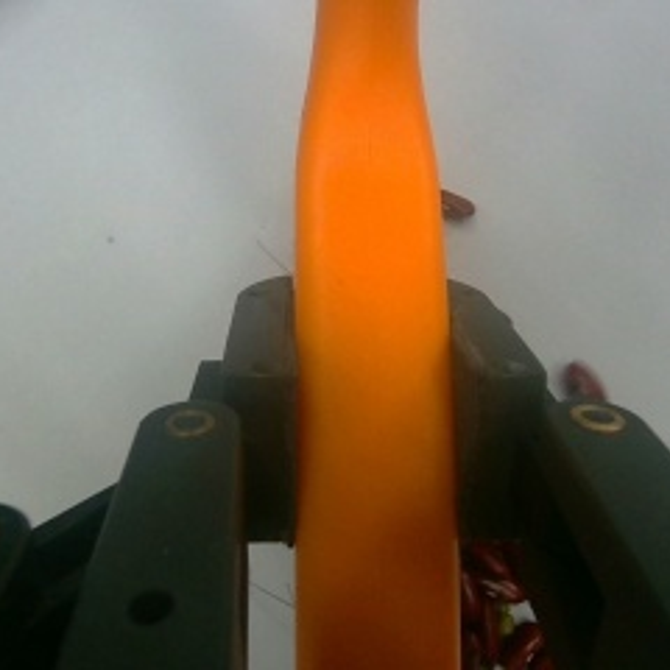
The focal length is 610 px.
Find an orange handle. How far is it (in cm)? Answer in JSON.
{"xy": [375, 526], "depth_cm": 8.2}
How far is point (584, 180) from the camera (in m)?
0.167
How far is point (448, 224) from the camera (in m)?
0.168
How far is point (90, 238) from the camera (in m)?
0.182
